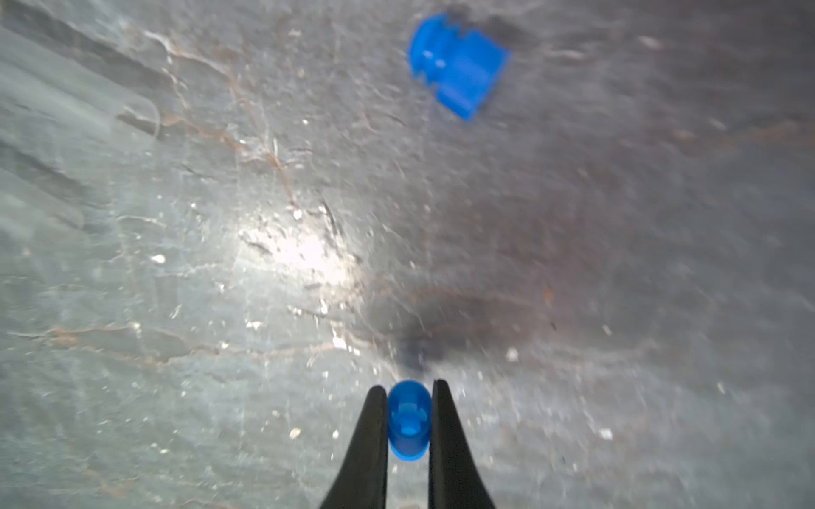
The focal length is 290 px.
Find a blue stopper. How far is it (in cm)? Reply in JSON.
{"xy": [459, 62], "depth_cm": 6.3}
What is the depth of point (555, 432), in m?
0.115
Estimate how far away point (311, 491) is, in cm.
14.2
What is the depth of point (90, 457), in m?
0.150
